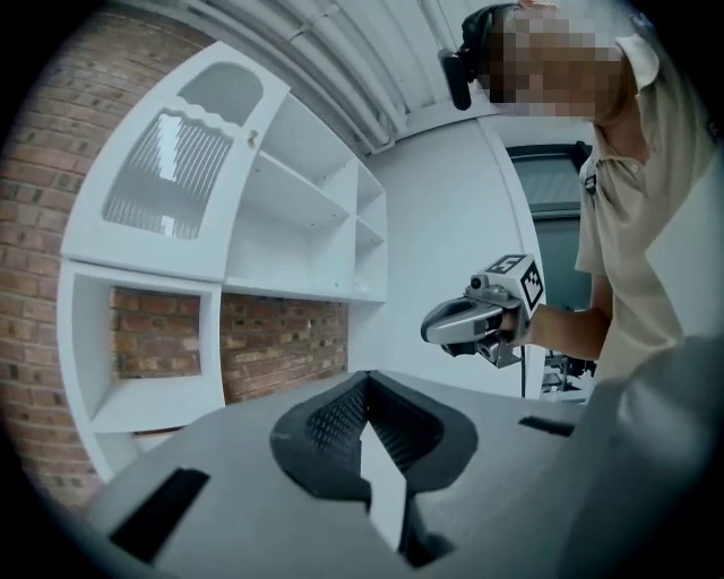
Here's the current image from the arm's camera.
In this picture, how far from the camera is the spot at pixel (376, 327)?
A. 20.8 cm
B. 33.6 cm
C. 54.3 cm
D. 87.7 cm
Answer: D
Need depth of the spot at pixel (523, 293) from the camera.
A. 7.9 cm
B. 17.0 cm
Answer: B
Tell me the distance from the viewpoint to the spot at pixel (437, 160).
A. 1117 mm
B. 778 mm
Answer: A
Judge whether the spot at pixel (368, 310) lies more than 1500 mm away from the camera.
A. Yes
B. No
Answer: B
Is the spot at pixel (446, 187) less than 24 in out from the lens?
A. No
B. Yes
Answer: A
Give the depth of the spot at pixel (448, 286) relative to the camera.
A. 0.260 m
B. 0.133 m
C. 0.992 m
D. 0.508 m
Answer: C
